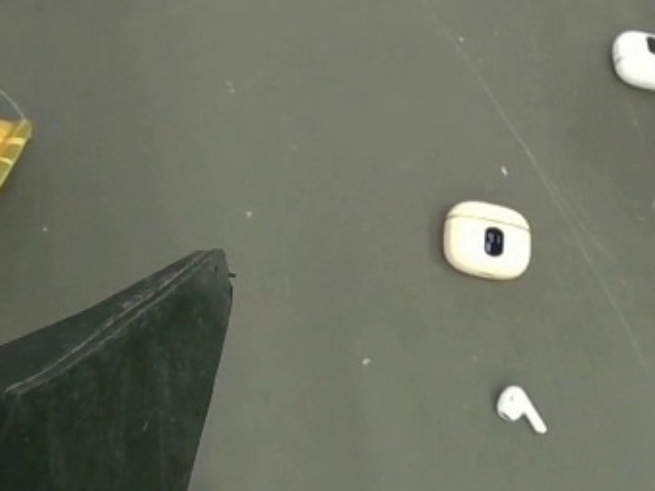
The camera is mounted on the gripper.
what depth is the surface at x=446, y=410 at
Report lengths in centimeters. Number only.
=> 42.0
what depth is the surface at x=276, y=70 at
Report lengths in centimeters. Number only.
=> 48.7
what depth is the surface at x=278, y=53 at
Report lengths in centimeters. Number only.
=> 49.3
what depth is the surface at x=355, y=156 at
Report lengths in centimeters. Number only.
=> 47.3
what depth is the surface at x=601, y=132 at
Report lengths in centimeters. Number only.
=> 51.7
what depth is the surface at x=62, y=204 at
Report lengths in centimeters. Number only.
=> 42.8
